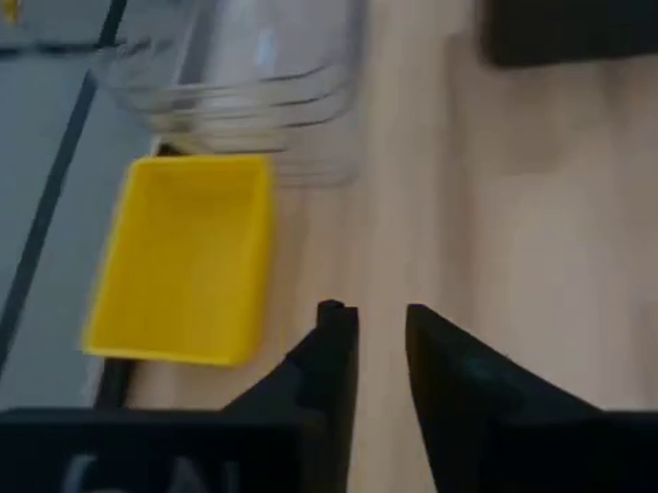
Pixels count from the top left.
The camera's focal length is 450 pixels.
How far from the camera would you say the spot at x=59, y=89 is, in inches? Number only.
67.3
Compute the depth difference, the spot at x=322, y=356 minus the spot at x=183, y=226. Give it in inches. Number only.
-12.2
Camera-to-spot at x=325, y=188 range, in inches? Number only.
15.2
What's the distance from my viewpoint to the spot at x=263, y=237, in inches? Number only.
13.1
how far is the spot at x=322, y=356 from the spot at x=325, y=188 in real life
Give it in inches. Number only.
12.5
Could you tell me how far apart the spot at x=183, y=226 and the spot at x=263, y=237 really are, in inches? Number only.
3.7
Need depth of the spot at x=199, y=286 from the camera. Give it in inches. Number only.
14.7
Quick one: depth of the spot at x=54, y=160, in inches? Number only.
62.8
